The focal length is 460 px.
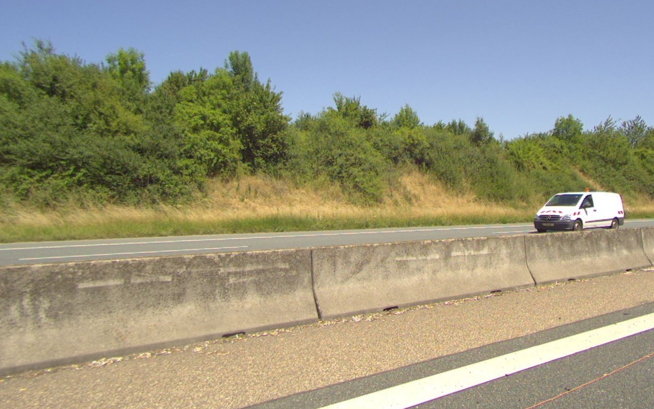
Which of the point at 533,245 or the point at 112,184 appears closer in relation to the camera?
the point at 533,245

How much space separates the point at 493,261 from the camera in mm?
6968

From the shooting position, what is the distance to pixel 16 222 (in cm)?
1839

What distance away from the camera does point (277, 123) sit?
32.1 meters

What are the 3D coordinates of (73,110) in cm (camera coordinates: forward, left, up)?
(2431, 1314, 473)

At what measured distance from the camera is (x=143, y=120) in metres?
26.8

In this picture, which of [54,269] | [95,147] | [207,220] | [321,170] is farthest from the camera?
[321,170]

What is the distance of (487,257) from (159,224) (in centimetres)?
1671

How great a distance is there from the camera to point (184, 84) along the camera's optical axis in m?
37.8

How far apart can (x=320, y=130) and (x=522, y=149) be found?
947 inches

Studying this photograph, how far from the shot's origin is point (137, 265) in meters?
9.78

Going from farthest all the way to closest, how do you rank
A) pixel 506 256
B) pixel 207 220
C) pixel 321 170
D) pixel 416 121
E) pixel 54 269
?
pixel 416 121 > pixel 321 170 > pixel 207 220 > pixel 54 269 > pixel 506 256

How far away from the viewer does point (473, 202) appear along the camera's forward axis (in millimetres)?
36630

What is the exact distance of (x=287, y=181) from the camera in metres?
30.3

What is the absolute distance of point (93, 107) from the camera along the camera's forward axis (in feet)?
84.2

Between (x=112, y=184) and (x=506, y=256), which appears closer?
(x=506, y=256)

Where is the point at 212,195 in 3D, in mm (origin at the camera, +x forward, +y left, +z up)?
(26417, 6524, 525)

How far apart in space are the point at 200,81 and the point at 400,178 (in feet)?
62.4

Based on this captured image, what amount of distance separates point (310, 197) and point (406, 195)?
26.9 feet

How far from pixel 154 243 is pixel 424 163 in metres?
28.3

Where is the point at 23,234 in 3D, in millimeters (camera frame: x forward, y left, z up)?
(17823, 11343, -1061)

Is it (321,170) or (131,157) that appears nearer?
(131,157)

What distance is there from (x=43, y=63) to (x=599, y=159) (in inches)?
2261
